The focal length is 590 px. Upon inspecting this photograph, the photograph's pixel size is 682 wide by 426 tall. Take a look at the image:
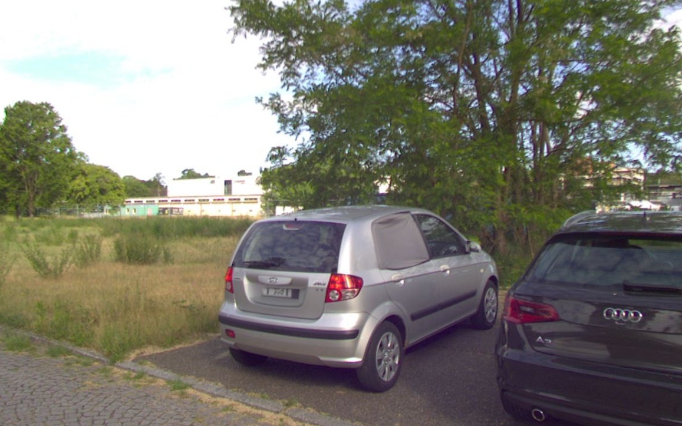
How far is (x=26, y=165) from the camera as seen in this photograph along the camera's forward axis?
2004 inches

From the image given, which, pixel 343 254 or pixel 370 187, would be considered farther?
pixel 370 187

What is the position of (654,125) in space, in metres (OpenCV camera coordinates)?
(5.36, -1.46, 10.40)

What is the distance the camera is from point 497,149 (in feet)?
29.9

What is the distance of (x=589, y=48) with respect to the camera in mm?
8774

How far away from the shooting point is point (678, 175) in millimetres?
10961

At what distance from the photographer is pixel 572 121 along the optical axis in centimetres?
1025

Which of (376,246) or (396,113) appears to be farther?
(396,113)

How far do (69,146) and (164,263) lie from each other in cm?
4553

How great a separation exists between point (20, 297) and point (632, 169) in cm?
1085

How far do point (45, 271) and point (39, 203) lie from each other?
45.4 meters

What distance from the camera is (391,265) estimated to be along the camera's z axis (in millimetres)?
4973

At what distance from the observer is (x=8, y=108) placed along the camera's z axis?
5329cm

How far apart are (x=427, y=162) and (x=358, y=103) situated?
6.40 feet

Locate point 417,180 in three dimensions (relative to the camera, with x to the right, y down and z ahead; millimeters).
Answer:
(1259, -540, 9878)

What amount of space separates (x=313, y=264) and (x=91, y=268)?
10.0 metres

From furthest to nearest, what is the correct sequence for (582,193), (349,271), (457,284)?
(582,193)
(457,284)
(349,271)

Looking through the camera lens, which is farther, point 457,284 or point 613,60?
point 613,60

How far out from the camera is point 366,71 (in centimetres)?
1009

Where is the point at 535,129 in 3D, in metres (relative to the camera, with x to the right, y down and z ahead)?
(5.30, -2.24, 16.41)

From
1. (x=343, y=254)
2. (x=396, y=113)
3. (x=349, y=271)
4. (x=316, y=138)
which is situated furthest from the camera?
(x=316, y=138)

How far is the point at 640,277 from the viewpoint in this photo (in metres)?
3.62

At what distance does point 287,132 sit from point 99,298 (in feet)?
17.2
